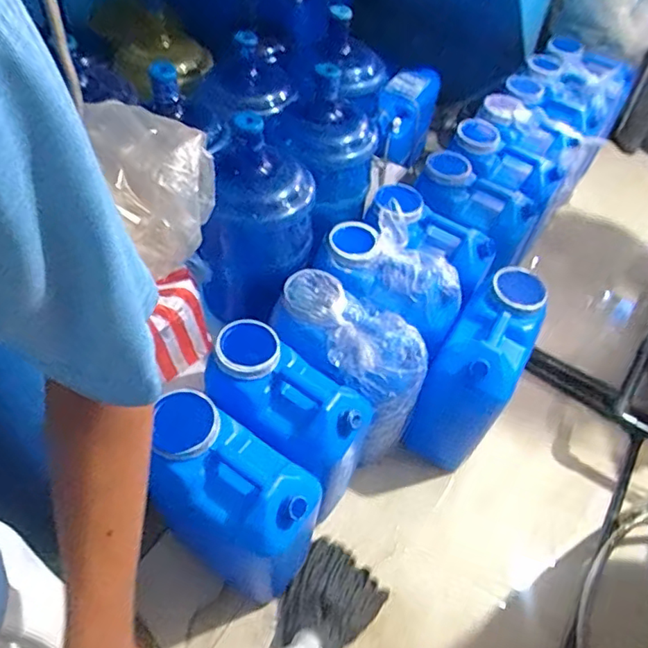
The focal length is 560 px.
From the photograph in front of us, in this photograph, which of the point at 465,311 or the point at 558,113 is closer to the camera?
the point at 465,311

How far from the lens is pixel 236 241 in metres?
1.20

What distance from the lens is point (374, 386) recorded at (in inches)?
43.75

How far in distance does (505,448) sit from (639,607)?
0.47m

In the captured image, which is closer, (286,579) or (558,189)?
(286,579)

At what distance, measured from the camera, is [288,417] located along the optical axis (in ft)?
3.51

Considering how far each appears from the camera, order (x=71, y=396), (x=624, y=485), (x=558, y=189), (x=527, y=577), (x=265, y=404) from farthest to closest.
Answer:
1. (x=558, y=189)
2. (x=624, y=485)
3. (x=527, y=577)
4. (x=265, y=404)
5. (x=71, y=396)

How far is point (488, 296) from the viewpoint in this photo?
129.4cm

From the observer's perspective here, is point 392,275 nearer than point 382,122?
Yes

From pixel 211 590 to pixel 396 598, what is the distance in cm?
41.2

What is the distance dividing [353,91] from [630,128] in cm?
165.9

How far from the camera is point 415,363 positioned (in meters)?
1.10

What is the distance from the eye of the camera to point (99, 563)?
37.4 centimetres

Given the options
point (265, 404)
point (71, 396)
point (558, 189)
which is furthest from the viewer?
point (558, 189)

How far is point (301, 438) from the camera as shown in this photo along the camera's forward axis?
105.9 cm

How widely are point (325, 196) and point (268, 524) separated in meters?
0.78

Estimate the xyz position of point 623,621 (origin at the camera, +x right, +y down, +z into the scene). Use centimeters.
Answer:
(73.3, 72.8, 136.5)

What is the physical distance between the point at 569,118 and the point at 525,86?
182 millimetres

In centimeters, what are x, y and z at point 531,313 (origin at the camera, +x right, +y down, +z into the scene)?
(46.4, -2.4, 124.9)

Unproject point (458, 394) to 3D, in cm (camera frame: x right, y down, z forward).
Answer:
(29.1, 15.3, 120.7)

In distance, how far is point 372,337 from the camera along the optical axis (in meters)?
1.13

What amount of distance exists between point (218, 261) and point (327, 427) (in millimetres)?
454

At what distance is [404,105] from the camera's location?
1.85 metres
